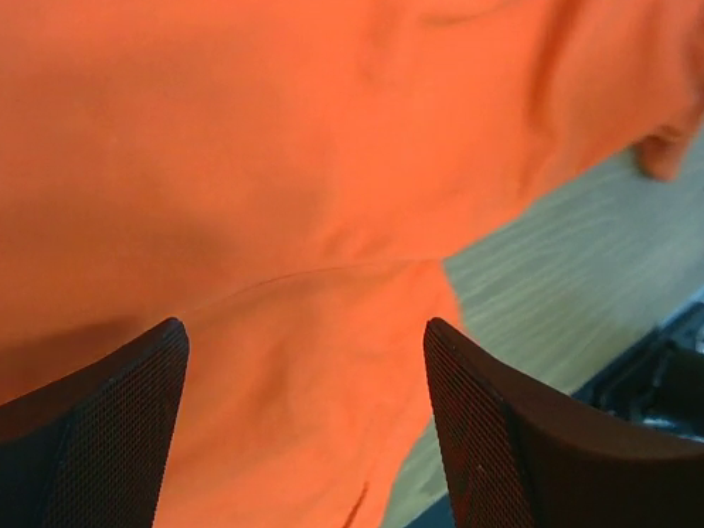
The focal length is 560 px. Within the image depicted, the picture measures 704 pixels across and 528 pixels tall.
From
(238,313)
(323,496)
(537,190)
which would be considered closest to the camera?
(238,313)

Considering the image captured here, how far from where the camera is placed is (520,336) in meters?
0.327

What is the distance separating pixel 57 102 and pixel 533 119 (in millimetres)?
218

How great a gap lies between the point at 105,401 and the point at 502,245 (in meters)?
0.234

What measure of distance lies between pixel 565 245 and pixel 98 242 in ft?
0.891

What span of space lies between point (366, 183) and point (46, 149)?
11.5 centimetres

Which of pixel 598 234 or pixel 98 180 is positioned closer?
pixel 98 180

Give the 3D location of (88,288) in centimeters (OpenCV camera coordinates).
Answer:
(-7.6, 0.7, 15.6)

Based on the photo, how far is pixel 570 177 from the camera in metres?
0.298

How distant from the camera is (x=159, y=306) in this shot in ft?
0.565

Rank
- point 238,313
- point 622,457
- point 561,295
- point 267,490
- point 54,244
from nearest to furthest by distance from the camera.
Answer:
point 622,457 → point 54,244 → point 238,313 → point 267,490 → point 561,295

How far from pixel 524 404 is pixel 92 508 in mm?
73

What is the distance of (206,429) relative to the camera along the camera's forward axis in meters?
0.195

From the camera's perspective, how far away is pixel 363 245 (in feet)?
0.736

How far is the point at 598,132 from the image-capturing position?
0.304 m

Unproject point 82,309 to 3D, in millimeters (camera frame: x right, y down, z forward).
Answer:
(-78, 13, 156)

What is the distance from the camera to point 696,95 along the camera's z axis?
0.372m

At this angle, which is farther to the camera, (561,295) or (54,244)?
(561,295)

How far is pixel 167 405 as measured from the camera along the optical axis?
0.130 metres

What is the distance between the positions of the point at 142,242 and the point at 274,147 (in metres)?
0.055

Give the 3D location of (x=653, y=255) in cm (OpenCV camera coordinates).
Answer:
(23.1, -0.6, 43.4)

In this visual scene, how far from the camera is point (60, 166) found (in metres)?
0.144

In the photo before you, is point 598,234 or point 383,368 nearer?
point 383,368
